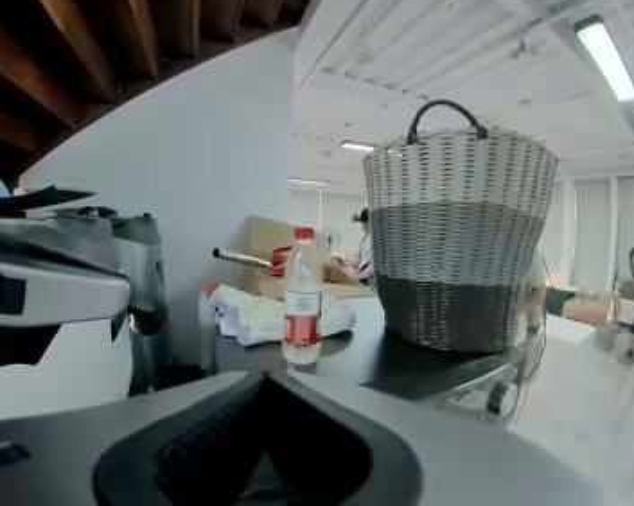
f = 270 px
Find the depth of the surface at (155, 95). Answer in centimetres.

Approx. 131.0 centimetres

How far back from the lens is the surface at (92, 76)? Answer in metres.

Approx. 0.865 metres

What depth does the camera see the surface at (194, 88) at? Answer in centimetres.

Approx. 141.6 centimetres

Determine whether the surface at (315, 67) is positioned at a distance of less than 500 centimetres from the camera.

Yes

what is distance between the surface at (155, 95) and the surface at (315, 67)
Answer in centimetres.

Approx. 131.8 centimetres

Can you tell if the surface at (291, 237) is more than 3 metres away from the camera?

No

